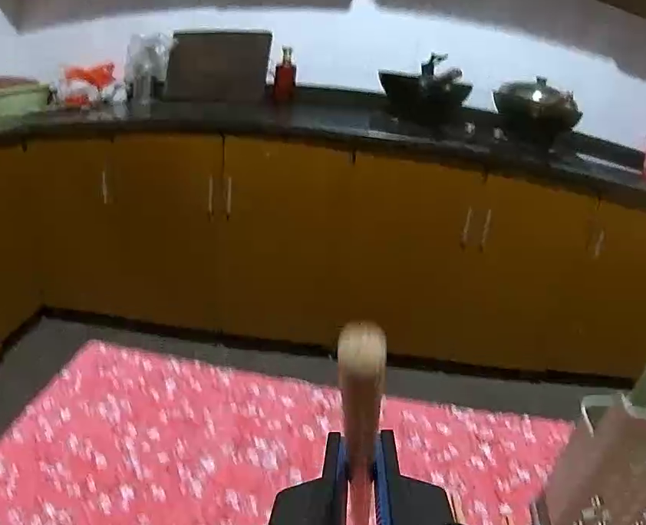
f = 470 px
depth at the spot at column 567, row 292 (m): 1.37
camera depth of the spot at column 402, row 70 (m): 1.70
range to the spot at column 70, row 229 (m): 1.48
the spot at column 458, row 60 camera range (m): 1.66
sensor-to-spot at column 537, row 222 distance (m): 1.30
